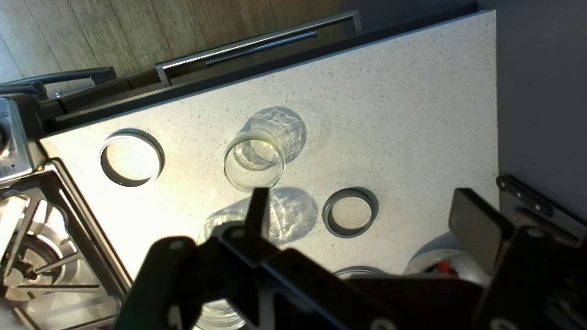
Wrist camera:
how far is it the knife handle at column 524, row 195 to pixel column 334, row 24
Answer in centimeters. Somewhere around 39.0 cm.
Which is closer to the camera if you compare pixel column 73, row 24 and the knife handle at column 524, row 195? It's the knife handle at column 524, row 195.
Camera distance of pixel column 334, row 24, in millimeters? Close to 536 mm.
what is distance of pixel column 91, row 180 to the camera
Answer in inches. Close to 20.1 in.
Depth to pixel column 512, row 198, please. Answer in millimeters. Close to 542 mm.
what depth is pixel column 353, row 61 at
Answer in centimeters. Its depth is about 48.3 cm.
